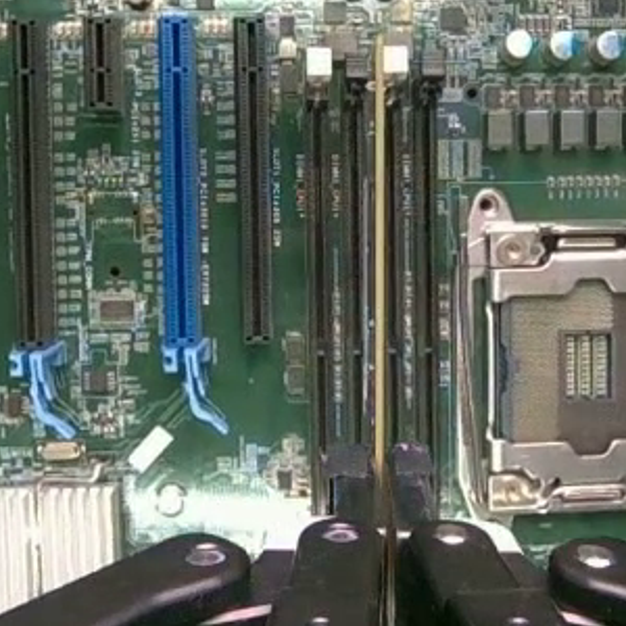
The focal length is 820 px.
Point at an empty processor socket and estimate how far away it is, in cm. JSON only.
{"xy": [587, 351], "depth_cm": 23.8}
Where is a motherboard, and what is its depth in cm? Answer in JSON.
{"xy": [122, 249], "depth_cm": 23.3}
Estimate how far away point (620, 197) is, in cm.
24.0
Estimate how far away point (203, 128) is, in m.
0.23
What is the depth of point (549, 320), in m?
0.24
